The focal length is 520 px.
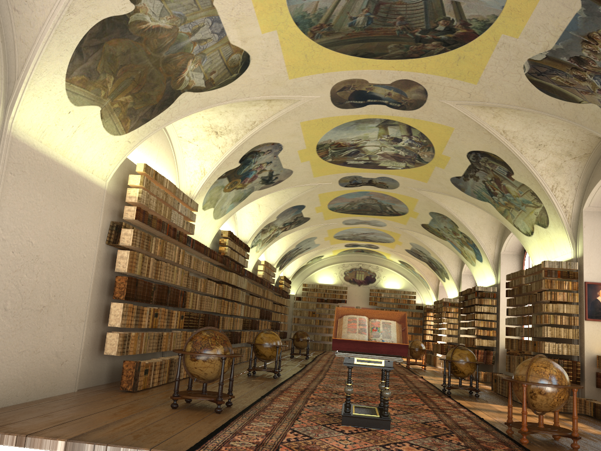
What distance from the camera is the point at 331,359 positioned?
27.9m

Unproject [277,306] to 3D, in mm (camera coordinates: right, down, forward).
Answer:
(-1396, 4378, 32142)

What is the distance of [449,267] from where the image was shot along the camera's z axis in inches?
1159

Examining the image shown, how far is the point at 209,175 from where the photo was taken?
49.4 feet

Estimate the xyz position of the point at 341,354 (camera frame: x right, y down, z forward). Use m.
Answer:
(0.69, 1.97, 8.66)

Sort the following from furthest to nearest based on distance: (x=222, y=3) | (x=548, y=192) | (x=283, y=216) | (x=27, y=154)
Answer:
(x=283, y=216) > (x=548, y=192) > (x=222, y=3) > (x=27, y=154)

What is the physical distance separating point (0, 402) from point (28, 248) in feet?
7.80

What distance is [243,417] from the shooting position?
8554mm

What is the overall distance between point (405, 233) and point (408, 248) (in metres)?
3.86

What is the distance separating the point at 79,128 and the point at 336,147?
9304 mm

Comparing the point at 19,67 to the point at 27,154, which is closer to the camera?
the point at 19,67

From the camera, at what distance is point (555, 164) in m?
13.6

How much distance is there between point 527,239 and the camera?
55.8 feet

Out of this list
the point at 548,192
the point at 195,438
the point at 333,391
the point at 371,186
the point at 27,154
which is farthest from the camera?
the point at 371,186

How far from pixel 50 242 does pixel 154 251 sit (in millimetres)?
3271

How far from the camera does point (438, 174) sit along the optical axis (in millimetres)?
17990

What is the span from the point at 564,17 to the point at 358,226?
21560 millimetres

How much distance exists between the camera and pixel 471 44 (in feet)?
33.7

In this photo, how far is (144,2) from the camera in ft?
26.8

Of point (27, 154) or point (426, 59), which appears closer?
point (27, 154)

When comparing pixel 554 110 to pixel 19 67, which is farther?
pixel 554 110

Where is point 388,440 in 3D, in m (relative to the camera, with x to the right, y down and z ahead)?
(1.31, 3.03, 7.72)

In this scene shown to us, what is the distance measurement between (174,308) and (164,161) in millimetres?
4317
